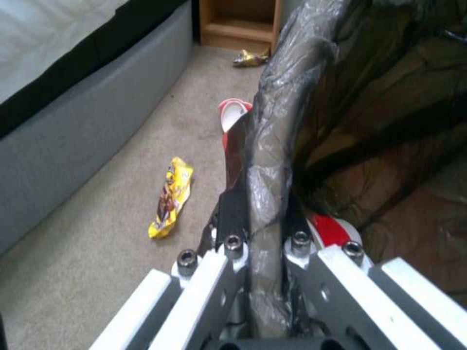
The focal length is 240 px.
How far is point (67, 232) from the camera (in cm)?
56.6
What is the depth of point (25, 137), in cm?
48.3
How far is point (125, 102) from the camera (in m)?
0.724
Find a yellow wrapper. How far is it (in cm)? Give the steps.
Location: (171, 196)
Endpoints: (160, 196), (184, 204)
Apparent size = √((184 - 160)² + (204 - 196)²) = 25 px
Real size ≈ 6.4 cm
Depth = focal length · real size / apparent size = 240 · 6.4 / 25 = 61.4 cm
